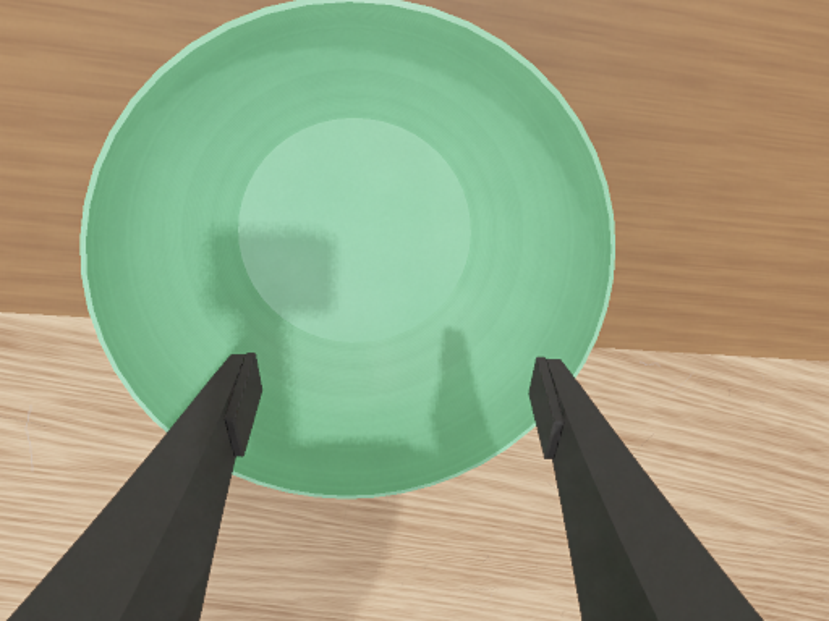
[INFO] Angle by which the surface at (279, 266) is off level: 0 deg
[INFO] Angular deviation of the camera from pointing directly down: 25 deg
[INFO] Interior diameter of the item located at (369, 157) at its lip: 5.5 inches
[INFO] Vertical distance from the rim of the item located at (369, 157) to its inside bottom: 2.1 inches
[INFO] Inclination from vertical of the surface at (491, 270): 44 deg
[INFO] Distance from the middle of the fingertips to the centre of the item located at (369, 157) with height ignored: 0.4 inches
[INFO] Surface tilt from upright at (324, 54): 33 deg
